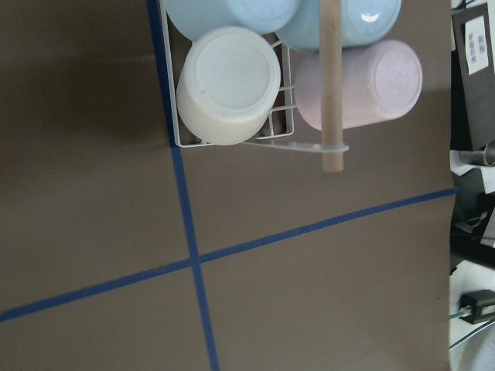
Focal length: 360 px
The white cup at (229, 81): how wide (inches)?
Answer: 2.3 inches
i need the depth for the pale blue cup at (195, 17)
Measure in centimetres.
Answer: 23.4 centimetres
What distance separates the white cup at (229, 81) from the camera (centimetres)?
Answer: 20.9 centimetres
